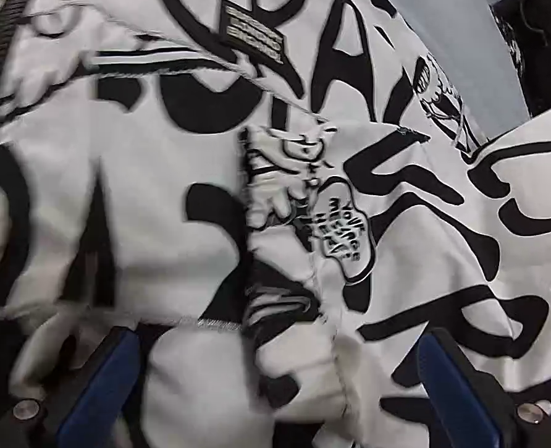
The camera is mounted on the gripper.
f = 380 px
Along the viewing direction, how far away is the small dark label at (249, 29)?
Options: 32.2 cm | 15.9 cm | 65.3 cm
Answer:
15.9 cm
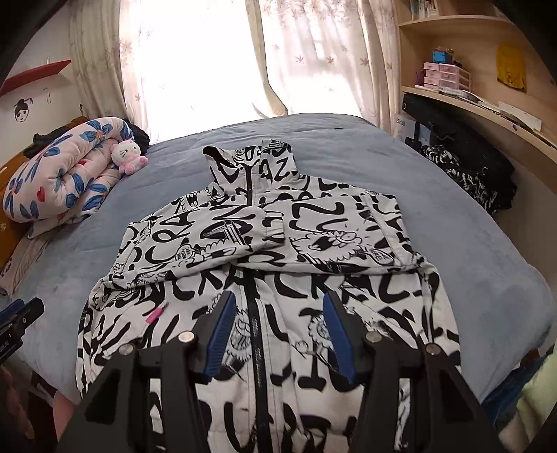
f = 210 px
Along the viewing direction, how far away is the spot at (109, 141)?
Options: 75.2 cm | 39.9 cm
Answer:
75.2 cm
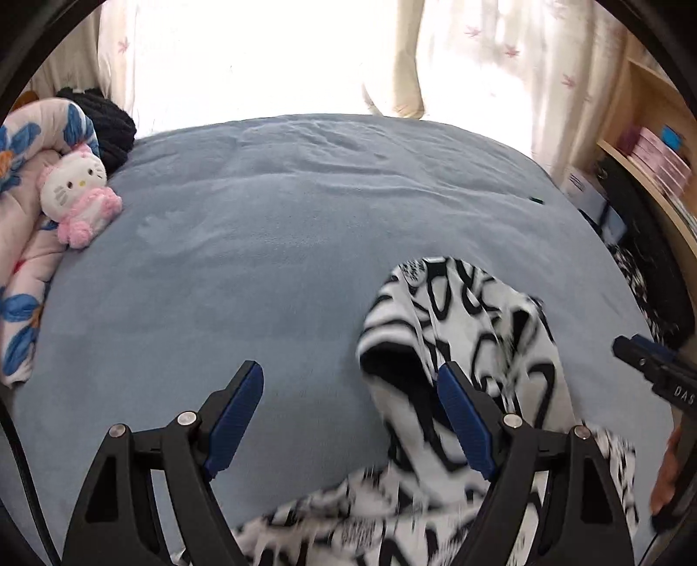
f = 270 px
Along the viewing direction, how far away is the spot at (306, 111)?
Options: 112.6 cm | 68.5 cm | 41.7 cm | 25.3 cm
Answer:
68.5 cm
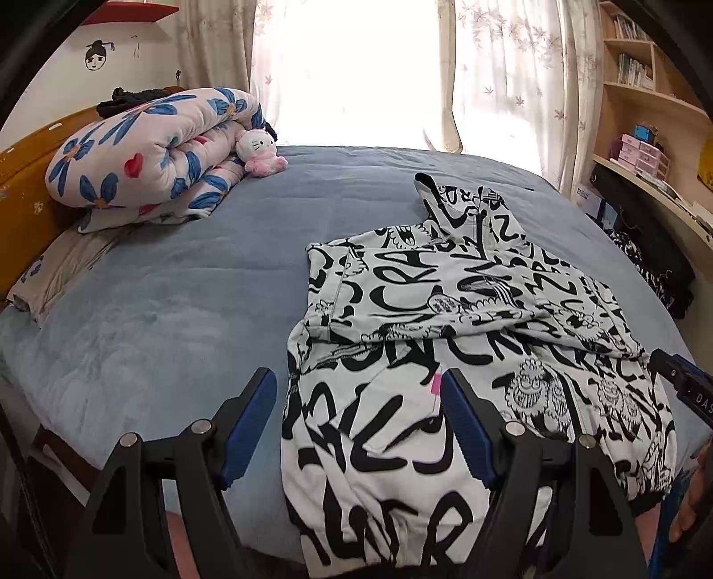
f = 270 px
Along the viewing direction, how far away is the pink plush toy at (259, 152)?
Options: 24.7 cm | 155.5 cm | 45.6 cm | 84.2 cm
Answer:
84.2 cm
